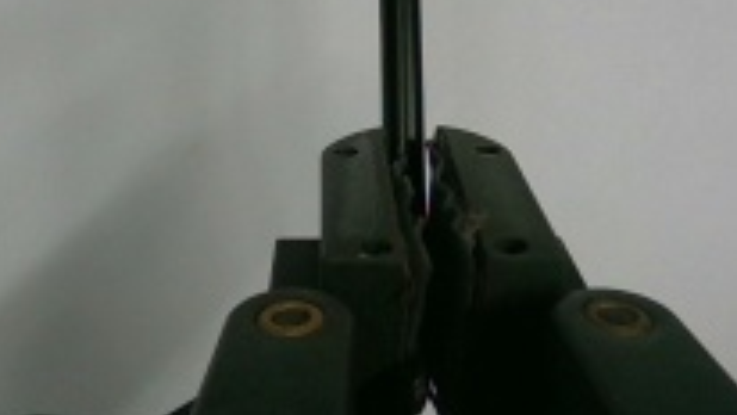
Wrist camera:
Tell me the distance from the viewpoint to the point at (370, 198).
Answer:
9.3 cm
Has the point at (538, 141) got more than 8.6 cm of space between it and the camera? Return a boolean.
Answer:
True
Not the pixel distance, the real one: how far is the point at (26, 123) from the point at (688, 270)?
Answer:
16.1 cm
Which has the larger distance to the camera, the point at (409, 166) or the point at (484, 313)?
Answer:
The point at (409, 166)
What's the front-to-back distance from the point at (466, 159) to the point at (688, 270), relative to the camera?
Answer:
9.2 cm
Depth reading at the point at (26, 123)?
Answer:
16.8 cm
What is the true 3D distance from the point at (484, 313) to the point at (409, 166)?
Answer:
3.5 cm
